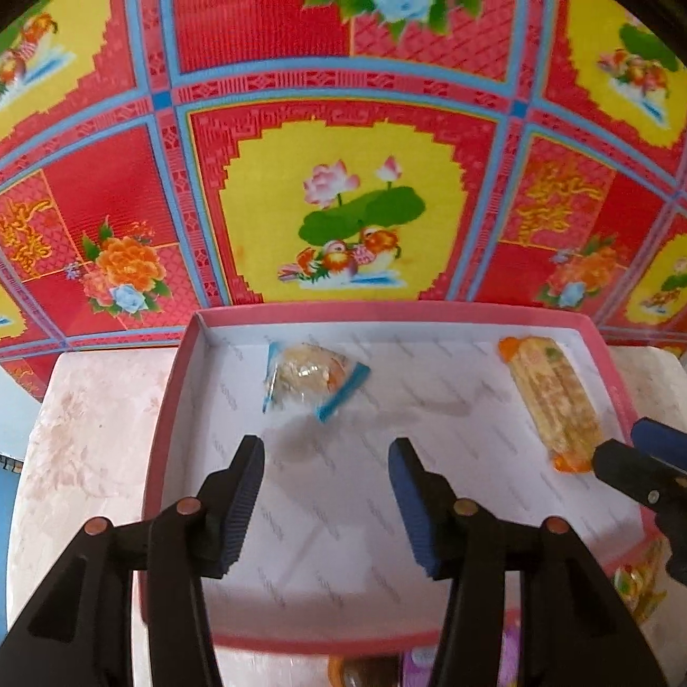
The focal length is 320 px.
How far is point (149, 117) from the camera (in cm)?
9.0
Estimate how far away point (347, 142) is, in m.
0.110
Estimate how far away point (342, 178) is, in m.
0.124
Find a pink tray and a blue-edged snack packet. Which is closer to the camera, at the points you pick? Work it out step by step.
Pink tray: pixel (326, 576), depth ≈ 12.6 cm
Blue-edged snack packet: pixel (312, 375), depth ≈ 16.8 cm
Comparison: 12.6 < 16.8
Answer: pink tray
